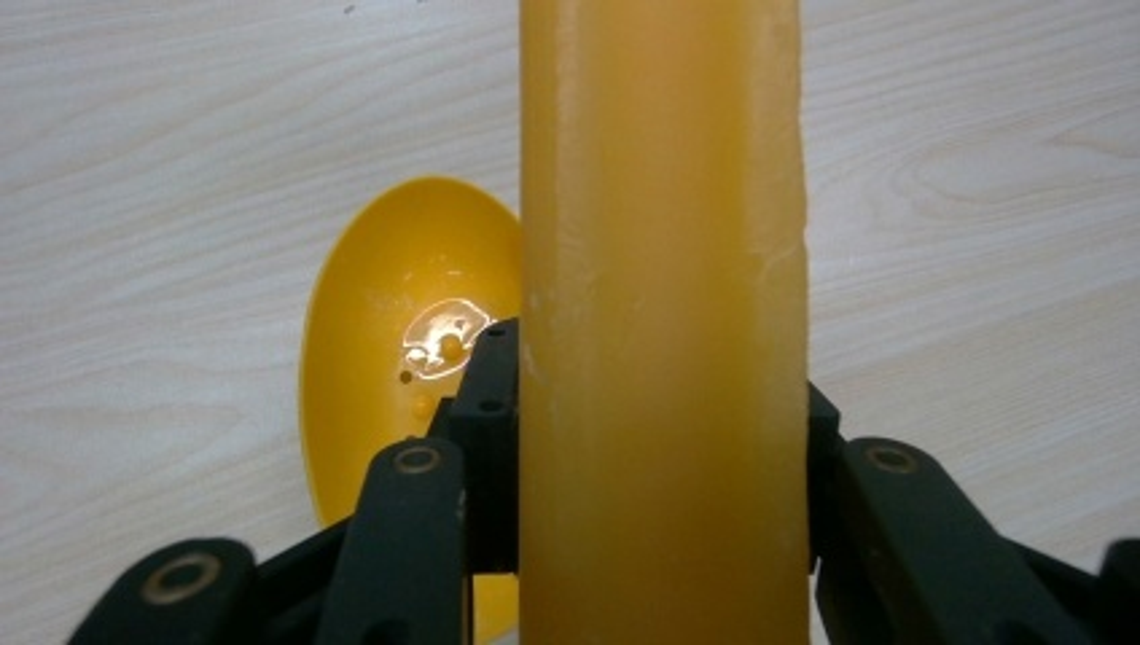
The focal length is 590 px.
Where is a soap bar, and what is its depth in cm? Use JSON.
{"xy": [662, 388], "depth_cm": 6.4}
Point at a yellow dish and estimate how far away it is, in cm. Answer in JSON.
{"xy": [418, 283], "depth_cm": 18.5}
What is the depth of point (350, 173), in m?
0.227
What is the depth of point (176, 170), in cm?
22.0
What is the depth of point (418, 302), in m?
0.187
